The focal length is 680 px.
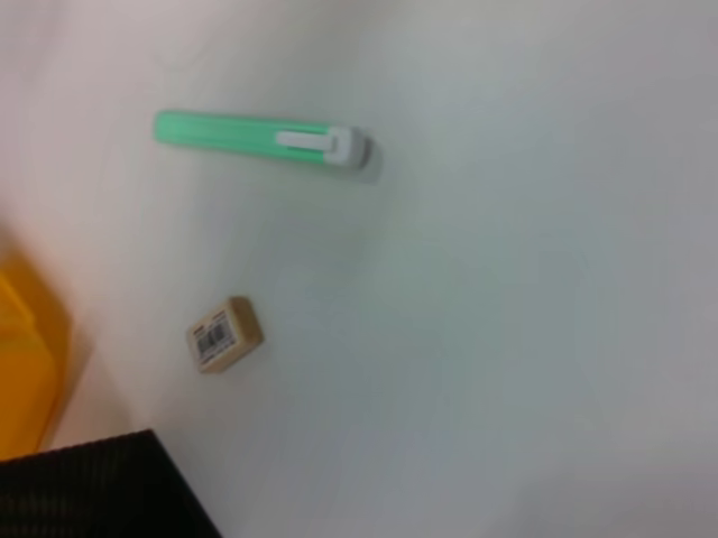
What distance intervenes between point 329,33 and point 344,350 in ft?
0.418

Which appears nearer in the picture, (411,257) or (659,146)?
(659,146)

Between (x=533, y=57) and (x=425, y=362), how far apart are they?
4.30 inches

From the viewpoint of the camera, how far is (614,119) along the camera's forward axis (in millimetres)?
207

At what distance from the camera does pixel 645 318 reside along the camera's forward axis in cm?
20.1

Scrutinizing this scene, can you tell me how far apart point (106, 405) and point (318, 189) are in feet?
0.578

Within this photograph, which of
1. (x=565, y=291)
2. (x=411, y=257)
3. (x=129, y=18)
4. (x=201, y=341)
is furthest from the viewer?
(x=129, y=18)

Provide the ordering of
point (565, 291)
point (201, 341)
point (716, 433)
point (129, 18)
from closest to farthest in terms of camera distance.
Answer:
point (716, 433)
point (565, 291)
point (201, 341)
point (129, 18)

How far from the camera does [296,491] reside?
11.07 inches

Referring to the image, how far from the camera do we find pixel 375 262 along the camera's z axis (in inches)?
10.20

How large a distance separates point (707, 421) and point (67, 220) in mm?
331

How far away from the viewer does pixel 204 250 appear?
318mm

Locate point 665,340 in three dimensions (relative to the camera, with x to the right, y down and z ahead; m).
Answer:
(0.090, 0.020, 0.198)

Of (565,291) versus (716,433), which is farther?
(565,291)

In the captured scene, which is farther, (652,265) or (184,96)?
(184,96)

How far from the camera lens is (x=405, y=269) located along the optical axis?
25.1 cm

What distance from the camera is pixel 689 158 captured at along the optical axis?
19.5 cm

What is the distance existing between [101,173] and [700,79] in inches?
11.40

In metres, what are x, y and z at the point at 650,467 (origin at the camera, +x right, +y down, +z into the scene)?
(0.086, 0.057, 0.200)

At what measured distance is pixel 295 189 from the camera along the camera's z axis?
285mm

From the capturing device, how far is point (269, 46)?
0.295 m

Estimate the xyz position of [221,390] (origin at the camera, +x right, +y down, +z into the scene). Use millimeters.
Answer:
(-59, 54, 309)

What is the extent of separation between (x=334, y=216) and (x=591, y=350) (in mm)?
111
